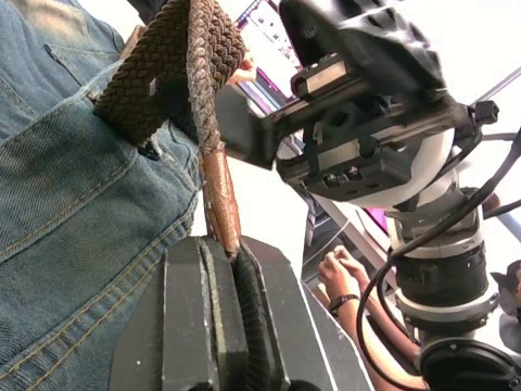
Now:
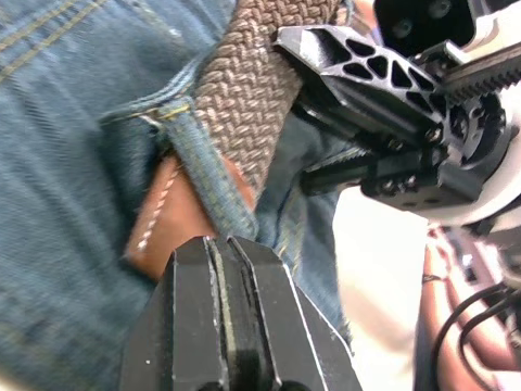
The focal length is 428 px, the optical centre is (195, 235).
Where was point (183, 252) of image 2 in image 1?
on the gripper
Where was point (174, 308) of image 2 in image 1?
on the gripper
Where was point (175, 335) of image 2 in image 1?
on the gripper
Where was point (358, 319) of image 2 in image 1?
out of view
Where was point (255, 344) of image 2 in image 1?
on the gripper
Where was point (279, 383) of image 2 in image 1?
on the gripper
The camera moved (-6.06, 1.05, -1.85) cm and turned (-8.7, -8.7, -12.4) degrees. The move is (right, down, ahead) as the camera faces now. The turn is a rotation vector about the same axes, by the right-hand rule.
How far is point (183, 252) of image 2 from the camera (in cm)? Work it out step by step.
Match in image 1: it moves with the camera, so can't triangulate
Depth ≈ 8.5 cm
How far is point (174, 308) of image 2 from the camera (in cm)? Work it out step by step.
Match in image 1: it moves with the camera, so can't triangulate
Depth ≈ 6.5 cm
